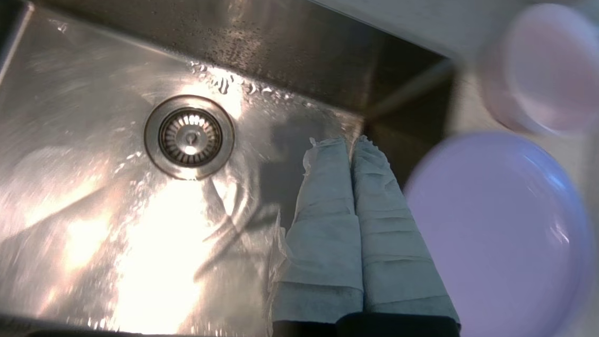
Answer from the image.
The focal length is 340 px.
Operator: Camera distance of the plate seen at (503, 242) (cm)? Reply in plain English.
Robot: The distance from the camera to the plate seen at (503, 242) is 31.3cm.
Operator: How distant is the point at (269, 104) from the plate seen at (503, 242) (cm)? Reply in plain English.
Robot: In the real scene, the plate seen at (503, 242) and the point at (269, 104) are separated by 35.8cm, point to point.
Operator: what is distance between the point at (37, 34) and the point at (11, 214)
[cm] Reply in plain English.
Robot: The direct distance between the point at (37, 34) and the point at (11, 214) works out to 23.7cm.
